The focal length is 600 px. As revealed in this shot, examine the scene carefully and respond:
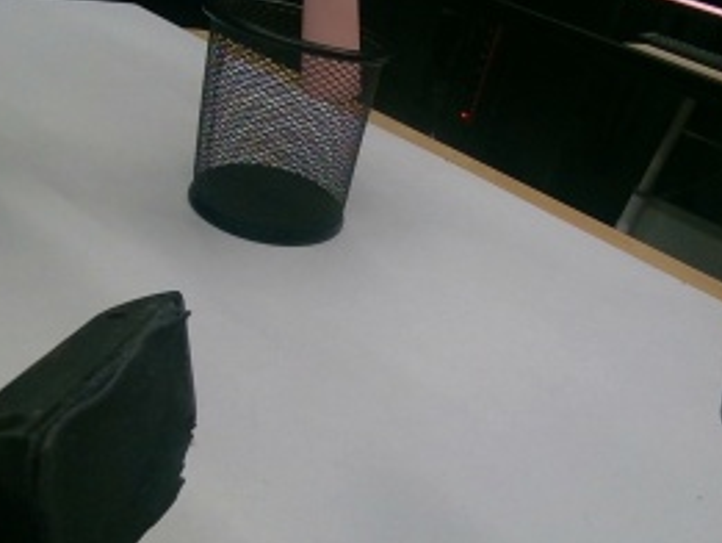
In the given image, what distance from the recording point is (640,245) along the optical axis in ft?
1.616

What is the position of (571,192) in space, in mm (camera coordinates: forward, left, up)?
(1743, -627, 234)

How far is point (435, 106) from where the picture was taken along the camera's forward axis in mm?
1826

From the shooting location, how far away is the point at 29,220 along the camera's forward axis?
0.268m

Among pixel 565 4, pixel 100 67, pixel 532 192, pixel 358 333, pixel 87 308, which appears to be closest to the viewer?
pixel 87 308

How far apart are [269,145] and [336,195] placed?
4.5 cm

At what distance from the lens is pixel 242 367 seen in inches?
8.77

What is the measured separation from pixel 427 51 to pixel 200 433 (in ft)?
5.335

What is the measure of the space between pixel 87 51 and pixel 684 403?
1.587ft

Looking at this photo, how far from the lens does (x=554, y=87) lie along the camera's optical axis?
5.630ft

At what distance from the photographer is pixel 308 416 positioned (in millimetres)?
209

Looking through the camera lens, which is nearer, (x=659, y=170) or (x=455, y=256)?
(x=455, y=256)

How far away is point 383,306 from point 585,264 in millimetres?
170

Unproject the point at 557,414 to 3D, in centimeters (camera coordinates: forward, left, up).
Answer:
(24.2, -8.2, -5.9)

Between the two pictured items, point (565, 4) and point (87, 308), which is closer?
point (87, 308)

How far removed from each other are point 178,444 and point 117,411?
18 mm

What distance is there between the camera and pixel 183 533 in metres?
0.161

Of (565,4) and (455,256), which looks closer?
(455,256)

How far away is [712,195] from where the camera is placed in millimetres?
1561

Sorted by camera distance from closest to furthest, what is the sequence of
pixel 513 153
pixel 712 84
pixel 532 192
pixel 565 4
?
pixel 532 192 → pixel 712 84 → pixel 565 4 → pixel 513 153

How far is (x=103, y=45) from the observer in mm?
511

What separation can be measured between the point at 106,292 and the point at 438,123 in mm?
1762

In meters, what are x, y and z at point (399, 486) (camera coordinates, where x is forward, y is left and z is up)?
(0.192, -0.013, -0.069)
